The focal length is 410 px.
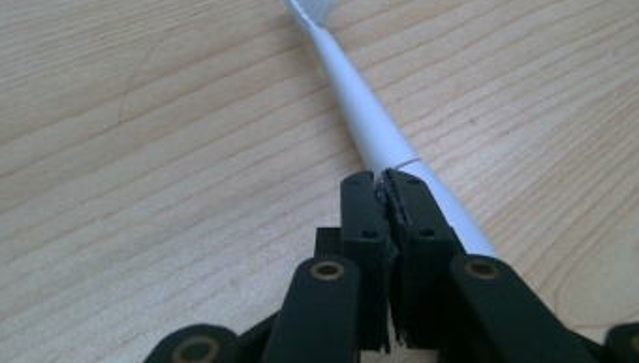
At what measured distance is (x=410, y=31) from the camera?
154mm

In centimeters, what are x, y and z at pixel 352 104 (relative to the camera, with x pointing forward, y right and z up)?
(11.7, 1.0, 2.2)

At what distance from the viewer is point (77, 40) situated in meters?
0.14

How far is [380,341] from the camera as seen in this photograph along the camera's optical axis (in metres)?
0.08

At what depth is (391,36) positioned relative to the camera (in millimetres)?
152

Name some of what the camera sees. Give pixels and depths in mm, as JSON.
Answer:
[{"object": "toothbrush", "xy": [365, 117], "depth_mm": 109}]

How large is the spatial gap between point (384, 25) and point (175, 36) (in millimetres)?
77

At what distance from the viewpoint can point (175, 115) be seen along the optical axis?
0.447ft

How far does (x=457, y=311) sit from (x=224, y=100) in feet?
0.34

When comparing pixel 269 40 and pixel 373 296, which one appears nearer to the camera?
pixel 373 296

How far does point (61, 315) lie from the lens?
0.368ft

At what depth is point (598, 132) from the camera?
0.14 m

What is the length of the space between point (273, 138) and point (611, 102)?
0.12 m

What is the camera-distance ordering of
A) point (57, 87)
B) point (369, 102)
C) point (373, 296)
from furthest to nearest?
1. point (57, 87)
2. point (369, 102)
3. point (373, 296)

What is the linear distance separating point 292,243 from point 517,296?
0.07m

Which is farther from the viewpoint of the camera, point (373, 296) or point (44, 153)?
point (44, 153)

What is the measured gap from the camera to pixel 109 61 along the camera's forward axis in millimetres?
143

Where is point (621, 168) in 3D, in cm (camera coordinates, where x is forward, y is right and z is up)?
(13.6, 10.5, 0.5)
